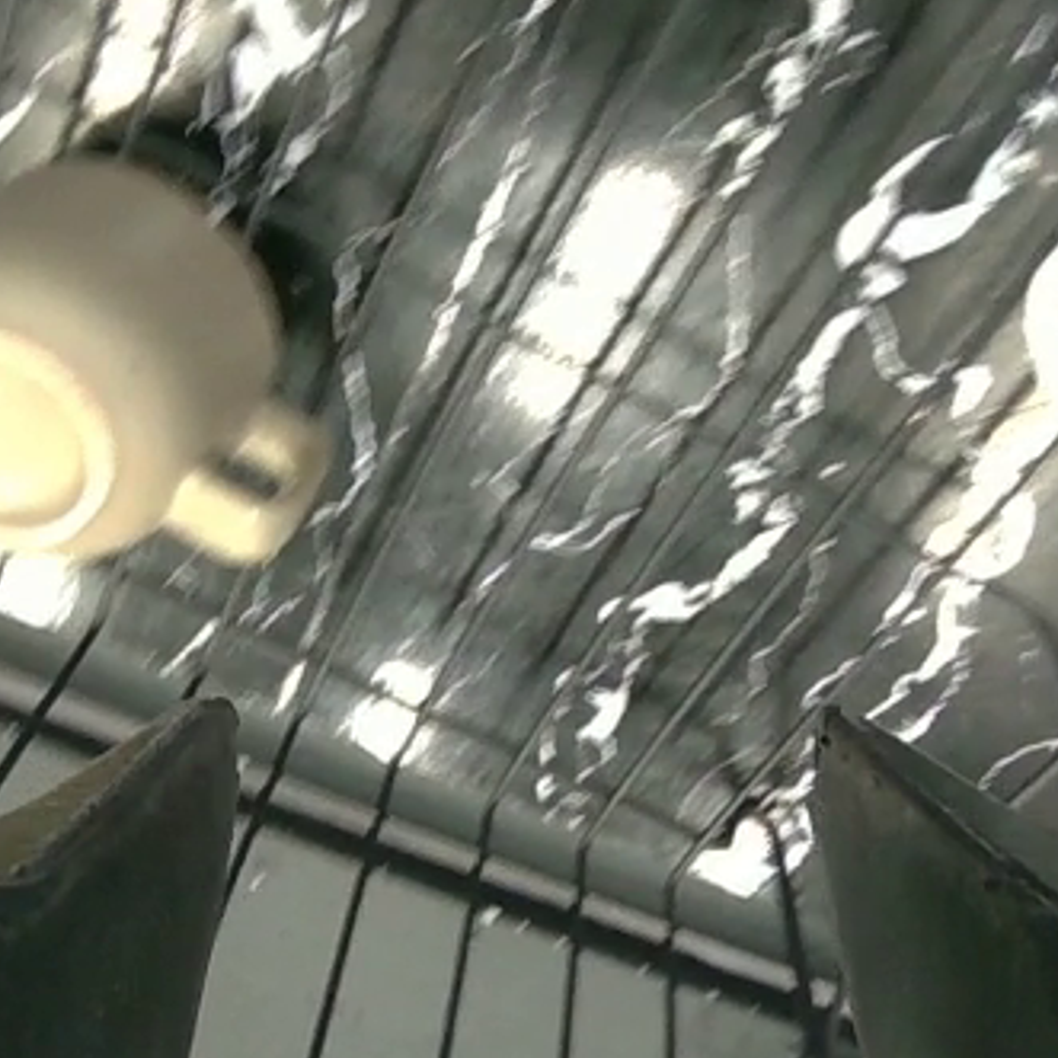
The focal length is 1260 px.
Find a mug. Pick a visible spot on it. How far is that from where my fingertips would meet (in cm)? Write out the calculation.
Where the fingertips would meet: pixel (515, 736), depth ≈ 14.9 cm
Mug: pixel (65, 353), depth ≈ 20.0 cm
Ahead = object depth - fingertip depth = 20.0 - 14.9 = 5.1 cm
Right of the fingertips ≈ -7.3 cm
Down from the fingertips ≈ -5.5 cm
Distance = √(ahead² + right² + down²) = √(5.1² + (-7.3)² + (-5.5)²) = 10.5 cm
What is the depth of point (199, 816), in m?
0.133
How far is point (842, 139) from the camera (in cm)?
24.2
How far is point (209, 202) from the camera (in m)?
0.262
